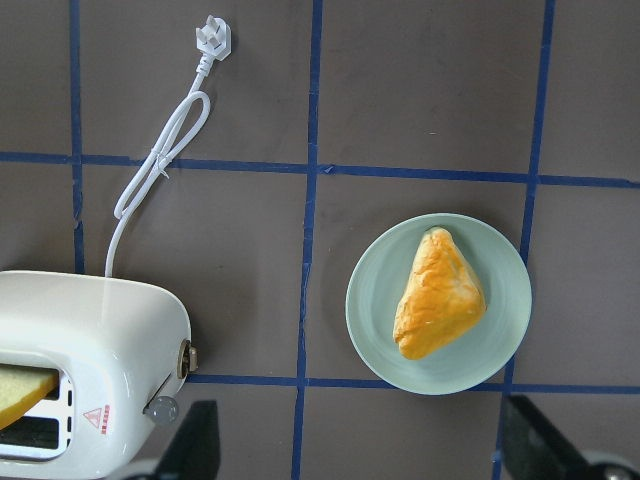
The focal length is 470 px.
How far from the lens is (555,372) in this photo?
20.94 inches

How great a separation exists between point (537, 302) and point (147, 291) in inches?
16.58

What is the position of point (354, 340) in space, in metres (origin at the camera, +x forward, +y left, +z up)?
(0.494, -0.034, -0.107)

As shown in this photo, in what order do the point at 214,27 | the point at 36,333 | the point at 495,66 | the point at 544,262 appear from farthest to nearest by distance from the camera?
the point at 544,262
the point at 495,66
the point at 214,27
the point at 36,333

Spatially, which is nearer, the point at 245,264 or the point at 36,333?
the point at 36,333

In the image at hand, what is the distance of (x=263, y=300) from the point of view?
512 mm

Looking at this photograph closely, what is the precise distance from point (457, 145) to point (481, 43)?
10.5 cm

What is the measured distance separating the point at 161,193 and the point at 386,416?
1.159 feet

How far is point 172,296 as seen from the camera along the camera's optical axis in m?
0.49

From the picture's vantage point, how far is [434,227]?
1.596 feet

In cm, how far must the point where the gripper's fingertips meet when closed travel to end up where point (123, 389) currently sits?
26.3

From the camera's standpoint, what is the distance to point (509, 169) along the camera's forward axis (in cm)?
49.6

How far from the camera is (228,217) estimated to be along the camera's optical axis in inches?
19.57

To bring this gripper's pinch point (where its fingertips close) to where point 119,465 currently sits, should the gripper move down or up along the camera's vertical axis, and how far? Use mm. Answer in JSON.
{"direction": "down", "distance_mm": 123}

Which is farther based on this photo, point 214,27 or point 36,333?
point 214,27

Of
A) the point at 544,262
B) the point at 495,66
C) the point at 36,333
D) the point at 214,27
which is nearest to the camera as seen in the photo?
the point at 36,333

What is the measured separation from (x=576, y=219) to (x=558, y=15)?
21.3 centimetres

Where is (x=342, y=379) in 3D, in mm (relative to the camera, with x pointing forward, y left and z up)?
(527, -23, -158)

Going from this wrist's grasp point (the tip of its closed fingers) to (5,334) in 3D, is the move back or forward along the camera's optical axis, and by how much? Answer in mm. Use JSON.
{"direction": "forward", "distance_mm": 187}

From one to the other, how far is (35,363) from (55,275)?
161 millimetres

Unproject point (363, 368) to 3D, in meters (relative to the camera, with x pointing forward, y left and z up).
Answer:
(0.526, -0.047, -0.145)

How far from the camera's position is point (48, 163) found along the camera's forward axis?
19.07 inches

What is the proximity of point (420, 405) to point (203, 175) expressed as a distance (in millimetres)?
354

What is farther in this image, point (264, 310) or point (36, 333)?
point (264, 310)

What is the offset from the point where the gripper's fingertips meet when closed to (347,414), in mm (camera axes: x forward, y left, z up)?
(373, -17, -142)

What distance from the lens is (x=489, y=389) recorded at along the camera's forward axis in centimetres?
53.3

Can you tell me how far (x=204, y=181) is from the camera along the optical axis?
1.610ft
